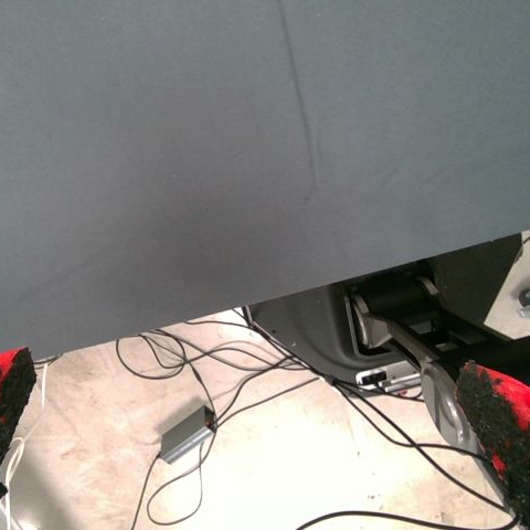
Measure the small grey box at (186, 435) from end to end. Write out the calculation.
Physical span ≈ 27.7 cm
Edges: (158, 456), (214, 415)
Span in pixels = √((214 − 158)² + (456 − 415)²) = 69 px
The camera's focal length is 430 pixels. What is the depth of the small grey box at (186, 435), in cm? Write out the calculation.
Distance = focal length × physical span / span in pixels = 430 × 27.7 / 69 = 172.6 cm
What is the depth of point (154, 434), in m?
1.704
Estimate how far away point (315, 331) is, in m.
1.074
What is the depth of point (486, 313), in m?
1.046
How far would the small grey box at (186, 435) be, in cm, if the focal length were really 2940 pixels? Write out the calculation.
Distance = focal length × physical span / span in pixels = 2940 × 27.7 / 69 = 1180.3 cm
